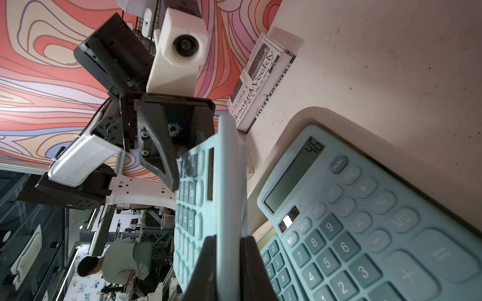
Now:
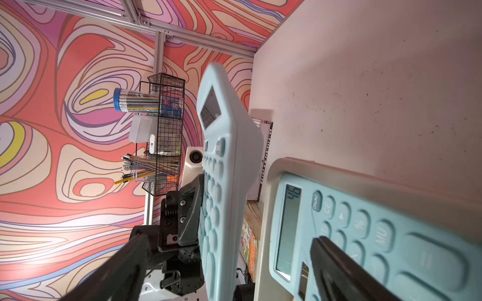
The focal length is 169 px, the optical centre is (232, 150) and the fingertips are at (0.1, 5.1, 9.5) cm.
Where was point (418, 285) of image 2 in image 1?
[416, 265]
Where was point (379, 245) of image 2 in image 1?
[394, 225]
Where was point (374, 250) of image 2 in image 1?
[383, 226]
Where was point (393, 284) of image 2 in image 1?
[389, 254]
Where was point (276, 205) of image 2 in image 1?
[288, 150]
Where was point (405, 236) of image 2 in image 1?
[429, 229]
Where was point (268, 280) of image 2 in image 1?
[251, 206]
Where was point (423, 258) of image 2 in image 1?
[438, 251]
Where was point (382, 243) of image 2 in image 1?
[400, 225]
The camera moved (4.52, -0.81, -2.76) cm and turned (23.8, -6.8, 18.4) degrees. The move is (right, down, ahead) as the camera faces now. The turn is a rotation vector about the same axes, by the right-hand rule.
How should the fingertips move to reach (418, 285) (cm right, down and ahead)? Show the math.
In image 1: (416, 265)
Lens distortion: small
With the camera's turn undone = (416, 265) rotated by (-23.8, 6.8, -18.4) degrees = (643, 328)
Shift in x = 643 - 418 = 225 px
Pixels from centre = 643 - 232 = 411 px
Depth = (focal length * move right - pixels from centre * move ahead) / shift = (169 * 4.52 - 411 * (-2.76)) / 225 = (763.88 - (-1134.36)) / 225 = 1898.24 / 225 = 8.4 cm
Right of the camera: about 9.2 cm
Down from the camera: about 6.3 cm
From the fingertips = (right, down, depth) - fingertips = (9.2, 6.3, 8.4) - (0.1, 5.1, 9.5) = (9.1, 1.2, -1.1) cm
Would closing now pinch that exact spot? no
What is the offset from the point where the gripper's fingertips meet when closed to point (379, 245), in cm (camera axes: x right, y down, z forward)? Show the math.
In image 1: (394, 225)
Lens distortion: small
With the camera's turn undone = (394, 225) rotated by (-23.8, 6.8, -18.4) degrees = (532, 261)
Shift in x = 532 - 379 = 153 px
Pixels from centre = 532 - 232 = 300 px
Depth = (focal length * move right - pixels from centre * move ahead) / shift = (169 * 4.52 - 300 * (-2.76)) / 153 = (763.88 - (-828)) / 153 = 1591.88 / 153 = 10.4 cm
Right of the camera: about 9.1 cm
Down from the camera: about 5.5 cm
From the fingertips = (right, down, depth) - fingertips = (9.1, 5.5, 10.4) - (0.1, 5.1, 9.5) = (9.0, 0.4, 0.9) cm
Would closing now pinch that exact spot? no
